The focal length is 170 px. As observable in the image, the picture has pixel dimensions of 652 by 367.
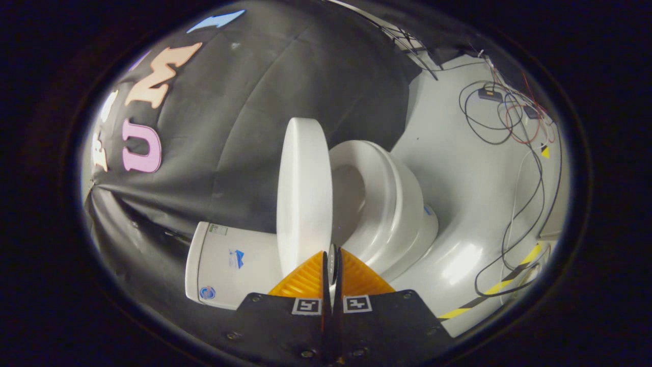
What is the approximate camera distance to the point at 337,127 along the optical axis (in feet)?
1.230

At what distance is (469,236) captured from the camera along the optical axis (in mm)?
237

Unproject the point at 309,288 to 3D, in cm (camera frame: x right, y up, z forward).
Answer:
(-1.2, -6.6, 8.2)

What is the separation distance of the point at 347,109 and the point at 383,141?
169 mm

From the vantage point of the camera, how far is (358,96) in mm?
347

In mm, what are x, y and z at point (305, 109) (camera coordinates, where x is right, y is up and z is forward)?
(-53, 203, 324)

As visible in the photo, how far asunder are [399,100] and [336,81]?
24.3 centimetres

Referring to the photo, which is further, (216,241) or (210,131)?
(210,131)

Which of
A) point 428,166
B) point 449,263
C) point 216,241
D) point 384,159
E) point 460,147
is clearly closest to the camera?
point 384,159

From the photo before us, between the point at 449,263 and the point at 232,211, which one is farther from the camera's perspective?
the point at 232,211

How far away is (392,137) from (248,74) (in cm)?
44.9

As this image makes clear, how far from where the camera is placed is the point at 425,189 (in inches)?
14.79

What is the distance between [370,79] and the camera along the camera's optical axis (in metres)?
0.332

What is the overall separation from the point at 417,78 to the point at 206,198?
889mm

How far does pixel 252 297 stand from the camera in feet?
0.205

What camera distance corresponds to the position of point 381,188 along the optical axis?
138 millimetres

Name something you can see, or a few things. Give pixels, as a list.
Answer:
- white oval toilet lid (304, 196)

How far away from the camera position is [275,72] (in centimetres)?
25.1
